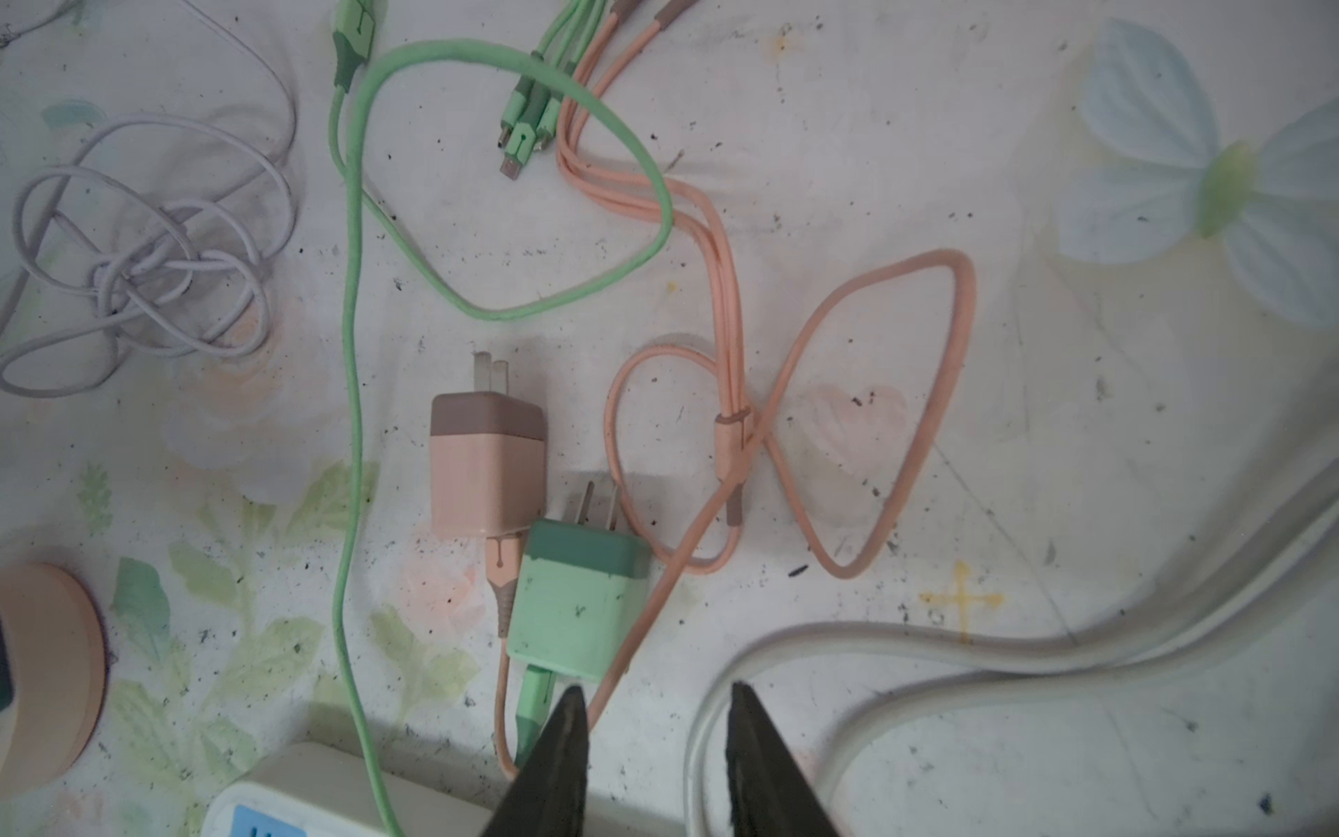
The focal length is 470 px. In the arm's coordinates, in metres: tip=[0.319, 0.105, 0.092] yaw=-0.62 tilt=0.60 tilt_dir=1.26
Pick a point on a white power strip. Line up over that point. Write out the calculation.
White power strip: pixel (304, 794)
Going straight down, the gripper lands at: (706, 604)
Gap right in the picture ≈ -0.150 m
Gap up in the picture ≈ -0.068 m
Picture right, in the arm's axes = (cos(yaw), sin(yaw)) = (cos(-0.62), sin(-0.62)) = (0.814, -0.581)
Picture up, in the arm's axes = (-sin(yaw), cos(yaw)) = (0.581, 0.814)
Move = gap right × picture right + gap up × picture up = -0.150 × (0.814, -0.581) + (-0.068) × (0.581, 0.814) = (-0.162, 0.032) m
Goal = tip + move = (0.319, 0.105) + (-0.162, 0.032) = (0.157, 0.137) m
Distance to move = √((-0.162)² + 0.032²) = 0.165 m
Lined up already (within 0.02 m)? 0.165 ≥ 0.02, so no
